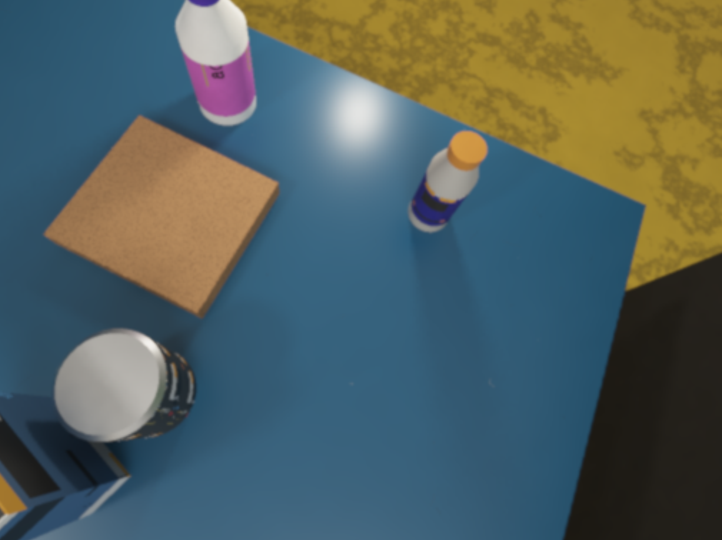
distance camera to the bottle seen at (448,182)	0.41 m.
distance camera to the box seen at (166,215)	0.44 m.
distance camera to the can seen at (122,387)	0.32 m.
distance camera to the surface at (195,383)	0.42 m.
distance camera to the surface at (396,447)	0.43 m.
